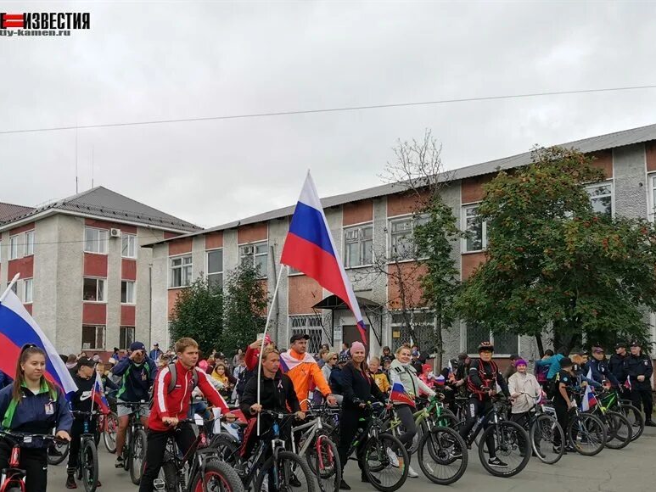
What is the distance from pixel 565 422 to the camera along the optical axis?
1221 centimetres

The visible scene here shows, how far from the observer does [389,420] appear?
10475 millimetres

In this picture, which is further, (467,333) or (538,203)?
(467,333)

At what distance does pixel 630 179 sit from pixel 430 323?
7.66 meters

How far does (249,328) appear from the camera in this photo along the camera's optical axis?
30732mm

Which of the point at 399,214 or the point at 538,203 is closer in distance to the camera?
the point at 538,203

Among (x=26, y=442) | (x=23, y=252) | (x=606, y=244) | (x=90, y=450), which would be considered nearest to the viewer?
(x=26, y=442)

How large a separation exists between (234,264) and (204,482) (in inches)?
1060

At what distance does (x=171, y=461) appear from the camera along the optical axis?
23.4ft

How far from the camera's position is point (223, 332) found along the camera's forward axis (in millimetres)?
31176

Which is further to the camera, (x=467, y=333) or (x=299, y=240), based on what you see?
(x=467, y=333)

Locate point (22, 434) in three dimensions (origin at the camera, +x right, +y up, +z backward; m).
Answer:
(-2.38, -1.47, -5.75)

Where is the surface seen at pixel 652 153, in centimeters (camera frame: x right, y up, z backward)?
(868, 249, -2020)

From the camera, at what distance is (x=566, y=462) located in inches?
442

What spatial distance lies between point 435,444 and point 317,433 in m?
2.13

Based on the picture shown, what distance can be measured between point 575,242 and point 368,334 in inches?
445

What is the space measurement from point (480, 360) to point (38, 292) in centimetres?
3624

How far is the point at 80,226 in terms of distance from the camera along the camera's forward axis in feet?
140

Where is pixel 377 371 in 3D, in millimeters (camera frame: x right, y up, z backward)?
(811, -2081, -12341)

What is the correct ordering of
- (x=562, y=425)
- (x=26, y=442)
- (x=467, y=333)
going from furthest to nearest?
(x=467, y=333) → (x=562, y=425) → (x=26, y=442)

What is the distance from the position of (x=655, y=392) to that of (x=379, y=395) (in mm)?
12604

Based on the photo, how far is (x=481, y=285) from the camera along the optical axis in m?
18.8

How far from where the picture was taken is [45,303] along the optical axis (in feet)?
136
